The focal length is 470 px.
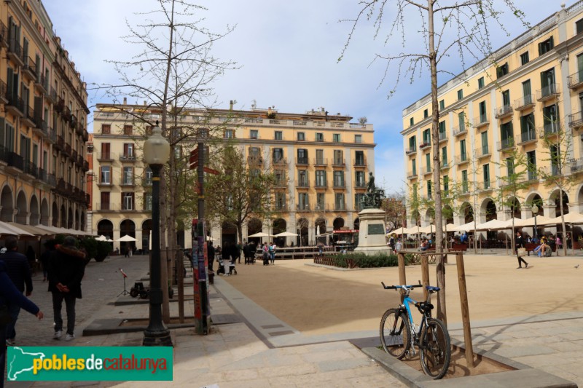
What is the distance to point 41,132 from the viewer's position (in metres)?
32.4

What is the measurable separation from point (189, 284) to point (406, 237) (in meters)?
43.3

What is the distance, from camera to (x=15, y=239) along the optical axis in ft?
24.9

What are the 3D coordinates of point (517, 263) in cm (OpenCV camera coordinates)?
(1152, 352, 2384)

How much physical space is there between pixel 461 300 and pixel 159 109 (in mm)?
10318

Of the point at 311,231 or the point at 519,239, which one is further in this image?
the point at 311,231

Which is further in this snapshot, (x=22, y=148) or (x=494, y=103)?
(x=494, y=103)

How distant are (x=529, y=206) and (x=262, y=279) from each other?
28.8 m

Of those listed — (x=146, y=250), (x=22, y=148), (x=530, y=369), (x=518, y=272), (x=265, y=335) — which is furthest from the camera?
(x=146, y=250)

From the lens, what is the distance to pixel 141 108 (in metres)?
13.8

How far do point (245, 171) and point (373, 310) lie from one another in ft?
104

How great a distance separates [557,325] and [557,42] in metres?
36.2

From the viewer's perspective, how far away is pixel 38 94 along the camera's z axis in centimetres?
3291

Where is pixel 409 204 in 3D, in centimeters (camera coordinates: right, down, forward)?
(1383, 119, 5472)

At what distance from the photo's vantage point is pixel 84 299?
13.8 meters

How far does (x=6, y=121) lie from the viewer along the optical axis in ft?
87.1

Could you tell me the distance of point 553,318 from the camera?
801 centimetres

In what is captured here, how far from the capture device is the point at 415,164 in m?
58.8

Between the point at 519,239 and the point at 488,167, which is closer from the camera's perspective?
the point at 519,239

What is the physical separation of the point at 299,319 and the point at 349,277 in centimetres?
906

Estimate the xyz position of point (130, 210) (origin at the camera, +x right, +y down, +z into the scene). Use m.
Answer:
(-19.79, 1.97, 57.69)

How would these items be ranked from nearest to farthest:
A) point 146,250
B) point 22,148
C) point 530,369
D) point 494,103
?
point 530,369
point 22,148
point 494,103
point 146,250

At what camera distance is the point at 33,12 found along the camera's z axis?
3173 centimetres
